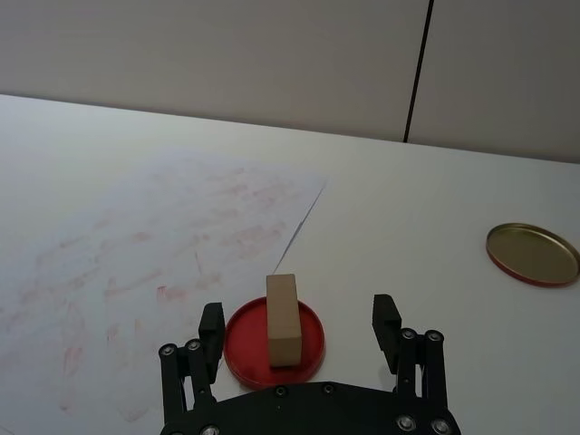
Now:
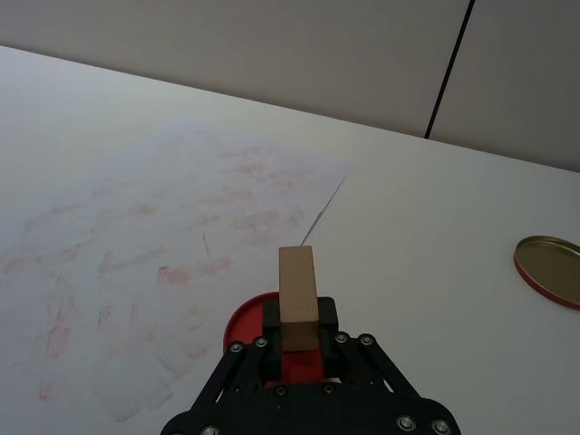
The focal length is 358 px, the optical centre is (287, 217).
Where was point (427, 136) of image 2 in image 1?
[405, 139]
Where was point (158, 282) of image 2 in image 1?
[157, 300]
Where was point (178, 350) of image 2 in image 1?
hidden
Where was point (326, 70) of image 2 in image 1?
[301, 88]
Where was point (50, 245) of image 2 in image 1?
[60, 276]
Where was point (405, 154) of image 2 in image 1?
[381, 159]
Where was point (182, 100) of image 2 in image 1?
[172, 130]
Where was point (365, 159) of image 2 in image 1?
[343, 167]
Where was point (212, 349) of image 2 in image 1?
hidden
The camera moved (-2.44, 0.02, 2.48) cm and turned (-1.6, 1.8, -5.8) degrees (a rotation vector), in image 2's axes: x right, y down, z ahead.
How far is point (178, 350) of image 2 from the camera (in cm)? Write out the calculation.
Match in image 1: hidden, so can't triangulate
Estimated depth: about 20.8 cm
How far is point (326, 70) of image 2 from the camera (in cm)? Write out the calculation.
Match in image 1: (301, 88)
Lens distortion: small
With the camera's turn undone = (301, 88) rotated by (1.6, -1.8, 5.8) degrees = (303, 78)
Disparity in x = 303 - 326 = -23 px
Pixels from centre = 303 - 287 = 16 px
Depth = (focal length * move right - pixels from centre * move ahead) / disparity = (358 * (-2.44) - 16 * 2.48) / (-23) = (-873.52 - 39.68) / (-23) = -913.2 / (-23) = 39.7 cm
